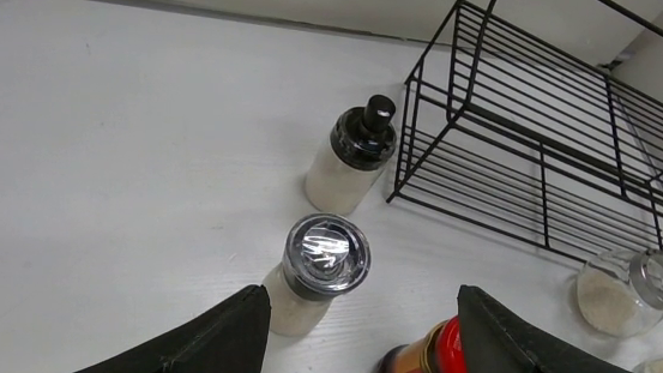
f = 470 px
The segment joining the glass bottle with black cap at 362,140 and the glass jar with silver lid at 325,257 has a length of 5 inches.
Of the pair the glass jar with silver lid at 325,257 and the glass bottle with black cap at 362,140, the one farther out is the glass bottle with black cap.
